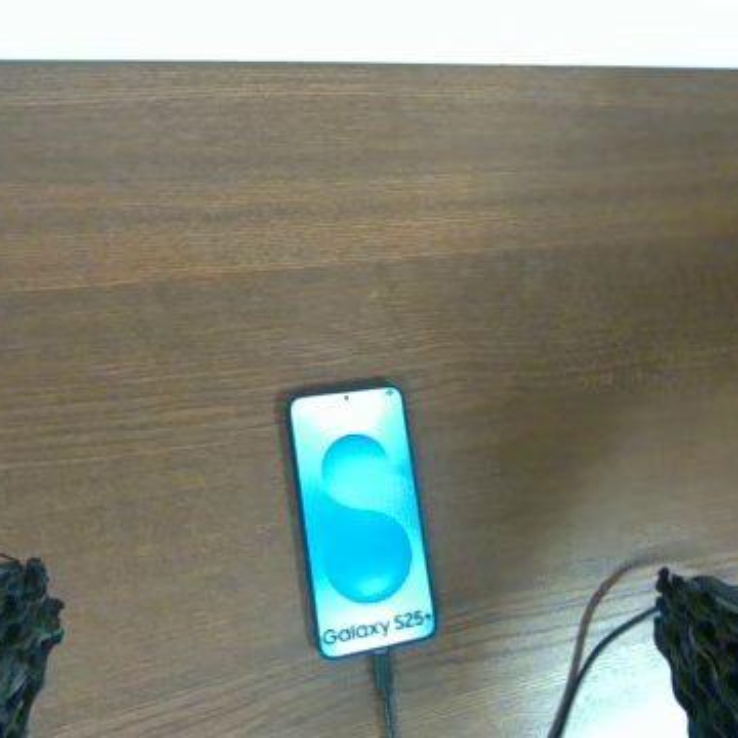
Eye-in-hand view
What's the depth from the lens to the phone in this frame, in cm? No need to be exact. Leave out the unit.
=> 41
